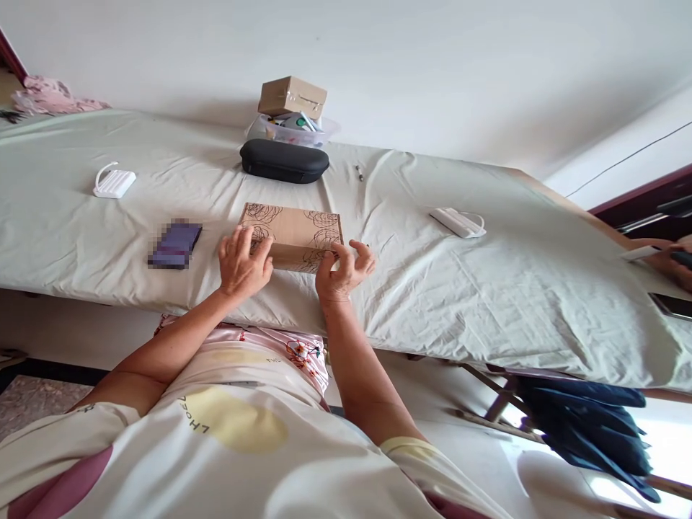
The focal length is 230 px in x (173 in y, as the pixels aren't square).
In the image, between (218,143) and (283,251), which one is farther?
(218,143)

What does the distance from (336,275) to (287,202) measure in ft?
1.327

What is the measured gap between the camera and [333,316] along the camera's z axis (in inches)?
16.37

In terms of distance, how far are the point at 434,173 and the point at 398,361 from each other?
1030 mm

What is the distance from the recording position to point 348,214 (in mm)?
732

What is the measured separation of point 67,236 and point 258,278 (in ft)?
1.485

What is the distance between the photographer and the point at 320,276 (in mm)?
419

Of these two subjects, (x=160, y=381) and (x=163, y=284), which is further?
(x=163, y=284)

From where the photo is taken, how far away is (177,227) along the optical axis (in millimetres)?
431

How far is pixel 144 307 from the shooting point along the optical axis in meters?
0.315

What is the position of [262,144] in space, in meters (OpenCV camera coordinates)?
(-0.238, -0.471, 0.668)

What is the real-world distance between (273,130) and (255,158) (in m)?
0.315

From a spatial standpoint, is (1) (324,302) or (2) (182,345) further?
(1) (324,302)

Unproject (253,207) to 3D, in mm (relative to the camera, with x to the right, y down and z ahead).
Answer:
(-179, -143, 443)

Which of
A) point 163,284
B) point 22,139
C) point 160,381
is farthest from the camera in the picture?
point 22,139

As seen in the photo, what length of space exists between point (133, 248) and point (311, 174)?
0.621 m

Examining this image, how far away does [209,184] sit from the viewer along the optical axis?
61.1 cm

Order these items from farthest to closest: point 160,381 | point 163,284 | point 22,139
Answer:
point 22,139 > point 163,284 > point 160,381

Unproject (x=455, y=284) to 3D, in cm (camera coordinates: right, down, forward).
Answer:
(22.9, 7.8, 67.8)

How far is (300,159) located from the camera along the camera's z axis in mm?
710

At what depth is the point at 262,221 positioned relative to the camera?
0.422m

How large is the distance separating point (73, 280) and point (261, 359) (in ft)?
1.291

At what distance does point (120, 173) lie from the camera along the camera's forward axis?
0.454 meters
